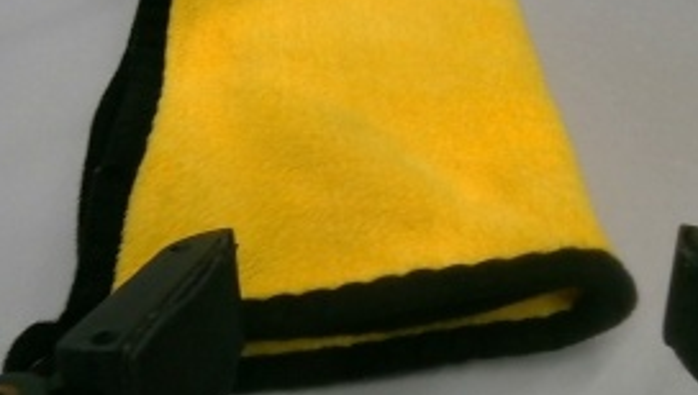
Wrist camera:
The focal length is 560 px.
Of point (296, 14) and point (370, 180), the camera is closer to point (370, 180).
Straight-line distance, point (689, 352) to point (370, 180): 92 mm.
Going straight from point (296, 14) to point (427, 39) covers 48 mm.
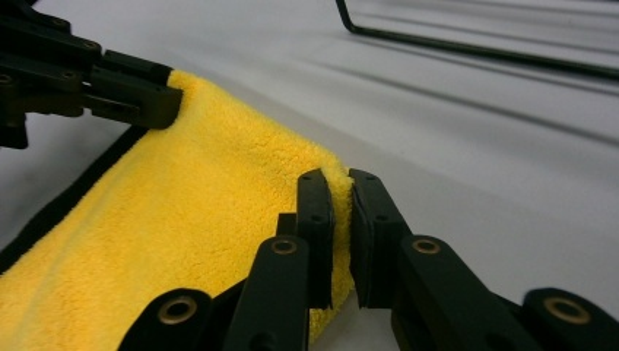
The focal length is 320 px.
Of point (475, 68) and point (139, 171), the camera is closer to point (475, 68).
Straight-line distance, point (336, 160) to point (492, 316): 66 mm.
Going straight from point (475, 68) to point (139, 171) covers 167 mm.
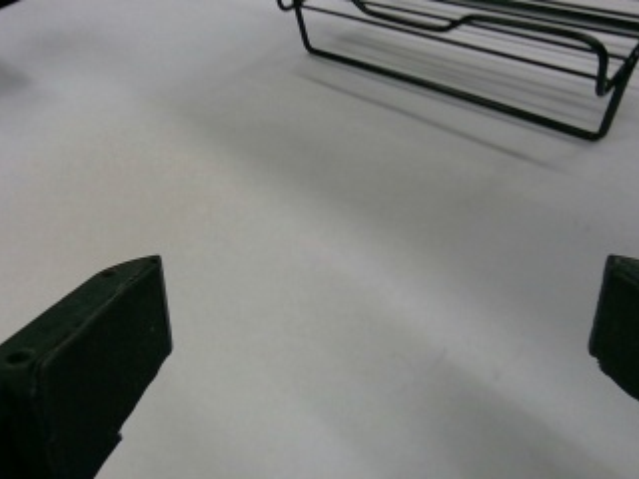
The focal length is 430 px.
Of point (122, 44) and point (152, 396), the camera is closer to point (152, 396).
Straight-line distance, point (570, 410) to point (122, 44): 413 mm.
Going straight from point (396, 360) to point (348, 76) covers 192 mm.
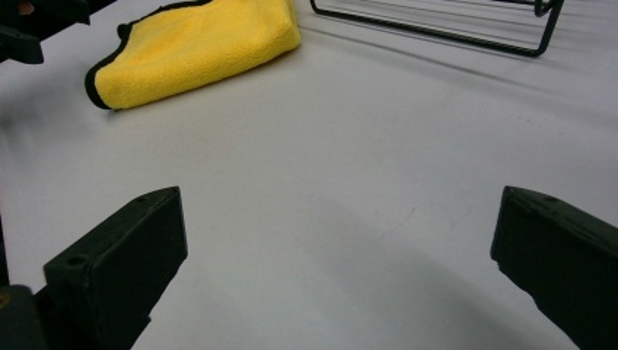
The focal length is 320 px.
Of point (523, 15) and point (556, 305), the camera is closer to point (556, 305).
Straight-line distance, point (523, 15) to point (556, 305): 224 mm.
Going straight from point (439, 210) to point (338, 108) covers 97 mm.
